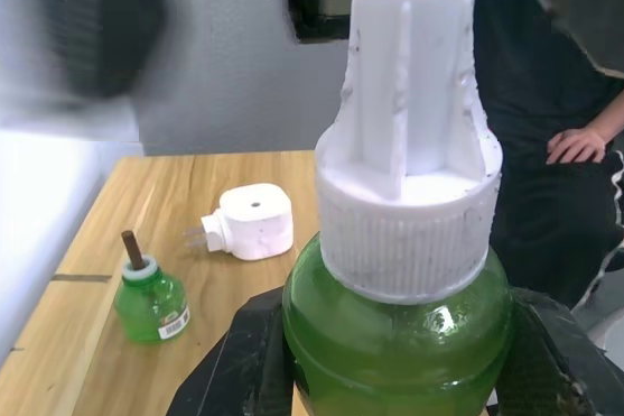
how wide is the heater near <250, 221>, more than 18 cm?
Nope
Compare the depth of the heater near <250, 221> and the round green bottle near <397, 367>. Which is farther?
The heater
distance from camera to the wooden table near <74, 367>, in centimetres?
29.0 cm
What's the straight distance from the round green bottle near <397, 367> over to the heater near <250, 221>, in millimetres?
307 mm
